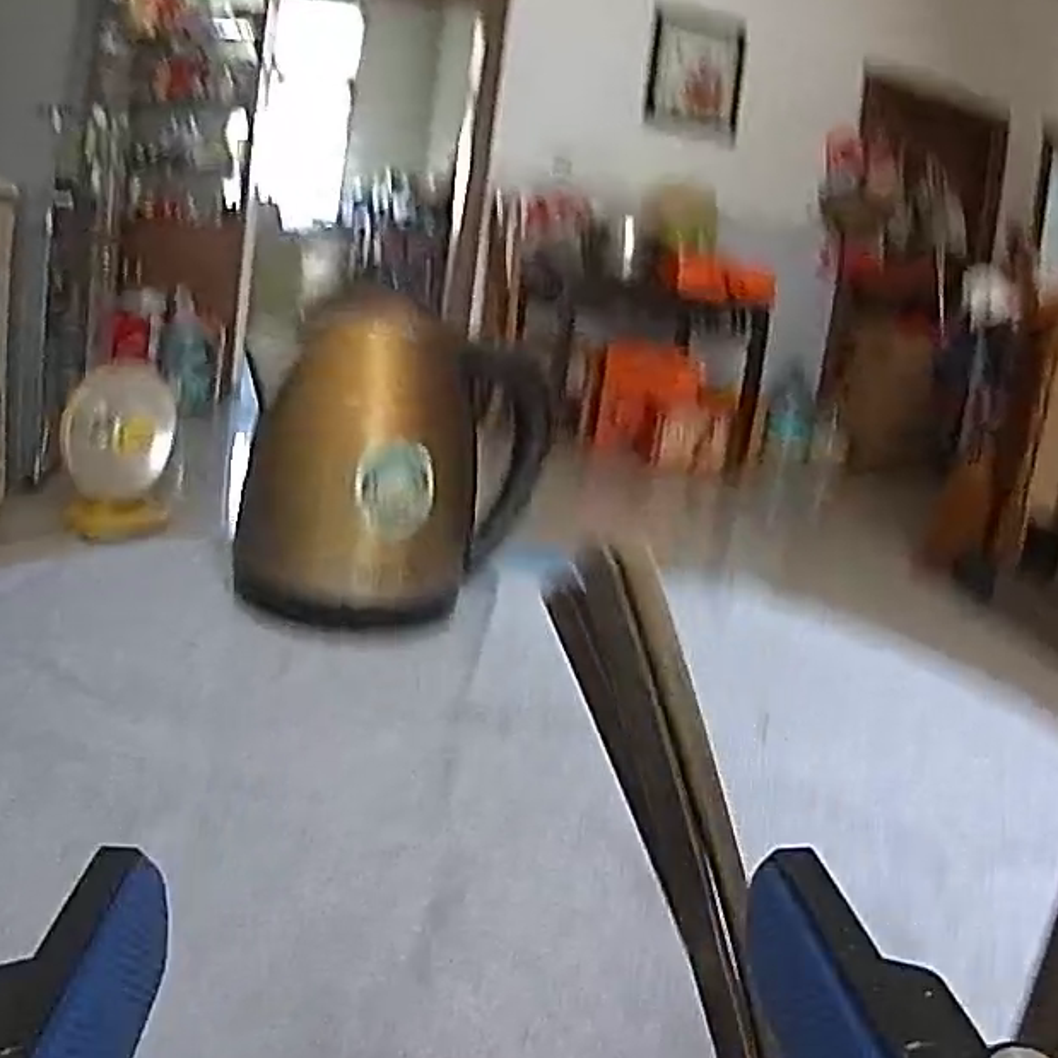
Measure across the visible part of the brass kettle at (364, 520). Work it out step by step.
Physical size ≈ 19.1 cm
Edge pixels: (317, 625), (451, 331)
Size in pixels = √((451 − 317)² + (625 − 331)²) = 323 px
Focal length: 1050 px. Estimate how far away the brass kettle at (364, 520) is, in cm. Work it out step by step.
Depth = focal length × physical size / size in pixels = 1050 × 19.1 / 323 = 62.1 cm
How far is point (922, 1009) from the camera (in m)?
0.081
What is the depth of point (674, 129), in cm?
429.3
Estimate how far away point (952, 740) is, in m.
0.604
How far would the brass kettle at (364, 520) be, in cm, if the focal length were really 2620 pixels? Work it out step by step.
Depth = focal length × physical size / size in pixels = 2620 × 19.1 / 323 = 154.9 cm
